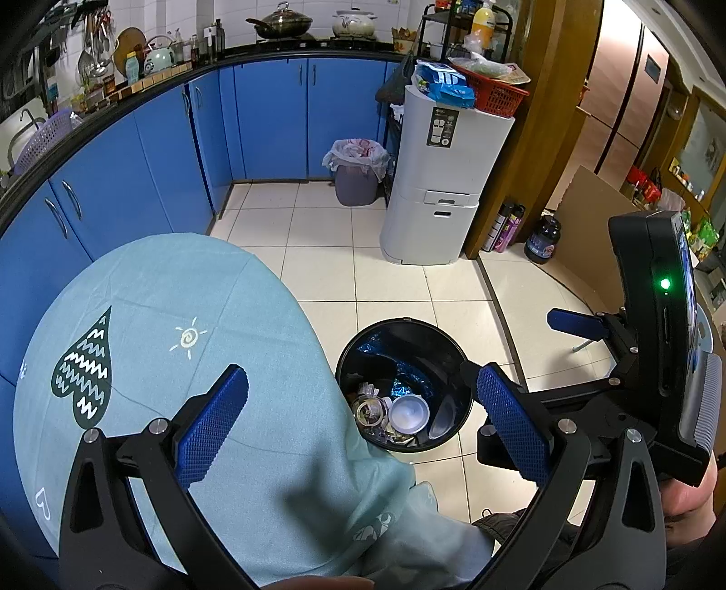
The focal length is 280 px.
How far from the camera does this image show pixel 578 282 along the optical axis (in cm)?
120.3

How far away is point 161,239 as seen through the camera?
0.35 m

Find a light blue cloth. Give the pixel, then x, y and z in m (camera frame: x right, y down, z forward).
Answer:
(150, 327), at (-0.252, 0.043, 0.261)

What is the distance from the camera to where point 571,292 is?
3.766 feet

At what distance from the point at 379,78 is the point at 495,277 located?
109.7 cm

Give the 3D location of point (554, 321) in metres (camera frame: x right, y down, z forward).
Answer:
(0.158, 0.025, 0.189)

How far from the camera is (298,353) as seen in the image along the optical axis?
0.27m

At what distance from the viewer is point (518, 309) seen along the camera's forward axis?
3.459ft

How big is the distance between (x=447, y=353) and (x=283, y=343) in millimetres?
316

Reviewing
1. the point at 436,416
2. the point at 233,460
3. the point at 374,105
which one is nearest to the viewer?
the point at 233,460

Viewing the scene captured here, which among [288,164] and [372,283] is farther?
[288,164]

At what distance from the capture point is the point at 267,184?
4.951 feet

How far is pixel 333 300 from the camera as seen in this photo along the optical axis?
3.440 ft

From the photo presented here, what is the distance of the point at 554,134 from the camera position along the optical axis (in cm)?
77.4

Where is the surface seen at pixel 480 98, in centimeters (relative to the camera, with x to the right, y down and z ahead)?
(34.2, -56.0, 61.8)

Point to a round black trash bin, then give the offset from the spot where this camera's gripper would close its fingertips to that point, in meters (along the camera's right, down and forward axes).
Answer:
(403, 327), offset (0.072, 0.028, 0.352)

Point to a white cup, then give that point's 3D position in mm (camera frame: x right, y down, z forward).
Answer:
(409,413), at (104, 270, 571)

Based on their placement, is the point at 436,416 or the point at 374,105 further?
the point at 374,105

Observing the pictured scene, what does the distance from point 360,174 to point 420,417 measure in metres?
1.11

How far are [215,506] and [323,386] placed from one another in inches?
6.18
